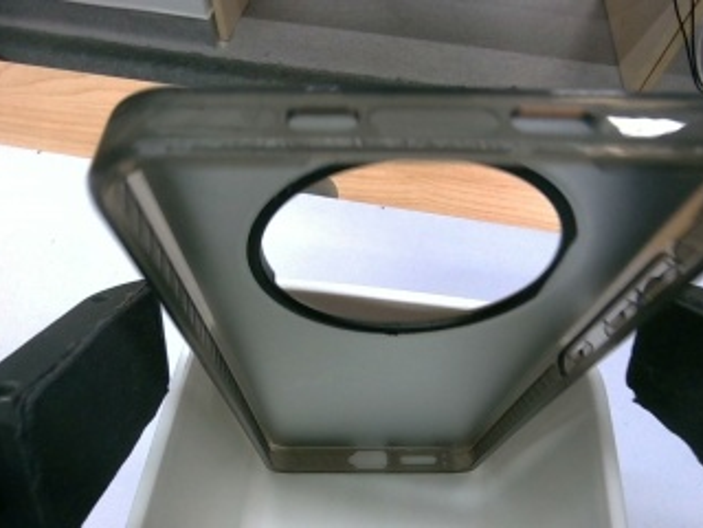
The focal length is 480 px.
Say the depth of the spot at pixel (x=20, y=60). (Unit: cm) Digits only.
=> 134
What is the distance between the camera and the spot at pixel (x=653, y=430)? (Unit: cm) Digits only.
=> 20
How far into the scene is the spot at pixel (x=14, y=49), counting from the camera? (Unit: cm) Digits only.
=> 137
